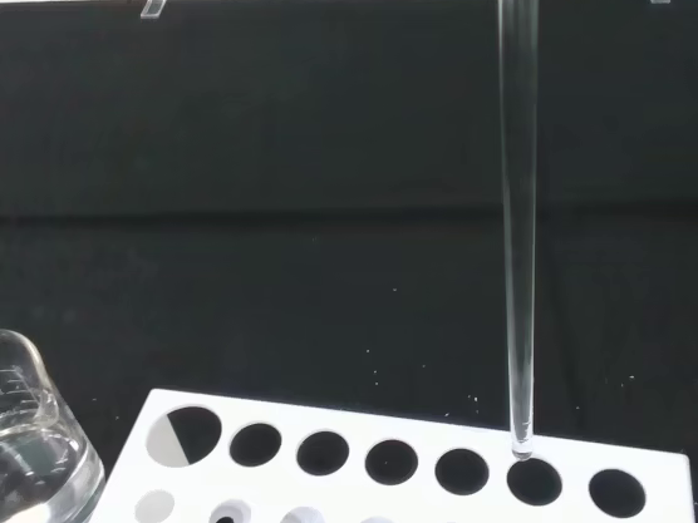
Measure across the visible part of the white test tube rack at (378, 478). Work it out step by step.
Actual span ≈ 22.9 cm
Edge pixels: (111, 477), (689, 477)
Apparent span = 689 - 111 = 578 px
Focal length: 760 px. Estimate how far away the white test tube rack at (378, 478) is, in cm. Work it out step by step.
Depth = focal length × actual span / apparent span = 760 × 22.9 / 578 = 30.1 cm
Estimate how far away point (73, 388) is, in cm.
45.4
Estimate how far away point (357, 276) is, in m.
0.510
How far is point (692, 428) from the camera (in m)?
0.424
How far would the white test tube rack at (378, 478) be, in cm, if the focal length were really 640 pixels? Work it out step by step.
Depth = focal length × actual span / apparent span = 640 × 22.9 / 578 = 25.4 cm
